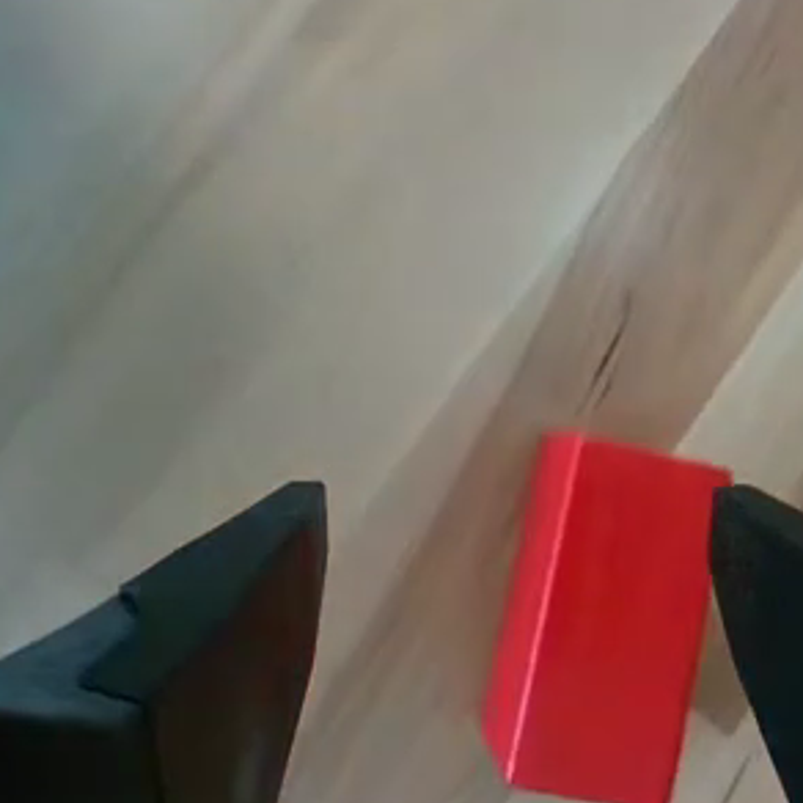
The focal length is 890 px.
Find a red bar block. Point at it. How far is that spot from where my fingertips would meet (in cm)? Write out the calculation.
Where the fingertips would meet: at (536, 530), depth ≈ 11.0 cm
Red bar block: at (603, 614), depth ≈ 15.2 cm
Forward = object depth - fingertip depth = 15.2 - 11.0 = 4.2 cm
Right of the fingertips ≈ 1.5 cm
Down from the fingertips ≈ 2.2 cm
Straight-line distance = √(forward² + right² + down²) = √(4.2² + 1.5² + 2.2²) = 5.0 cm
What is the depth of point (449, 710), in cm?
17.1
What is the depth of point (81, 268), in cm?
16.7
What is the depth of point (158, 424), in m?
0.167
